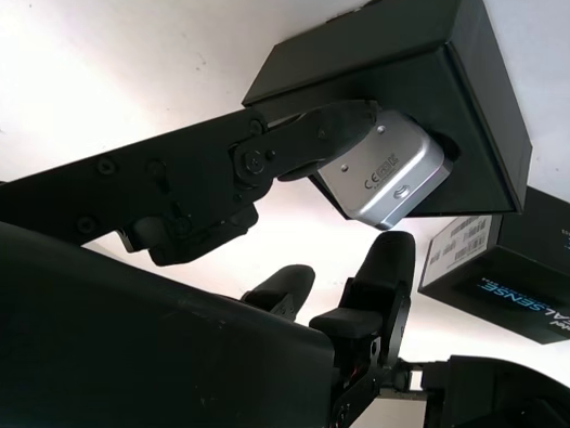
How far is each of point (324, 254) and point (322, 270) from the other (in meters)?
0.039

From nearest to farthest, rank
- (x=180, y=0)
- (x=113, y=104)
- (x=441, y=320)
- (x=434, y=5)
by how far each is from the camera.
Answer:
(x=434, y=5), (x=180, y=0), (x=113, y=104), (x=441, y=320)

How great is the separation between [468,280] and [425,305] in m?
0.162

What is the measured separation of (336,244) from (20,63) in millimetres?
258

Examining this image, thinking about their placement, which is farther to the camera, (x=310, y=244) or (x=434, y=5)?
(x=310, y=244)

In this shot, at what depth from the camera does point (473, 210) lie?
177 millimetres

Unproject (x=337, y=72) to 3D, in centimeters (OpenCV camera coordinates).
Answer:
(1.8, -4.8, 14.4)

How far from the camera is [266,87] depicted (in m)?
0.170

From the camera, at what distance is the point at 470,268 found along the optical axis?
8.59 inches

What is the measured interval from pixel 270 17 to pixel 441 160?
0.097 metres

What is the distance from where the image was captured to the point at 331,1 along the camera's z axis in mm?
168

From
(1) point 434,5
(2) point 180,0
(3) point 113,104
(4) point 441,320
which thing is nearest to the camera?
(1) point 434,5

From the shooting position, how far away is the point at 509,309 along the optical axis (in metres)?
0.240

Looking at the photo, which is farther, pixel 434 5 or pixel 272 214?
pixel 272 214

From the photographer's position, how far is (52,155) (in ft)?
1.332

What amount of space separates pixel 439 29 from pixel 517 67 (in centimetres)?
5.6

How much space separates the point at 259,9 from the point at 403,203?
104mm

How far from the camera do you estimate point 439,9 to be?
0.128 meters

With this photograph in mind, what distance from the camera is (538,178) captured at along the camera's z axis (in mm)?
199

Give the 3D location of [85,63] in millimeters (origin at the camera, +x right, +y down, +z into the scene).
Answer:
(-121, -91, 266)

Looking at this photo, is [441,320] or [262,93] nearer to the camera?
[262,93]

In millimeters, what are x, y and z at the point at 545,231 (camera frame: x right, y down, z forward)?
(125, 8, 197)

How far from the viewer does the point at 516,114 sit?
0.545 feet
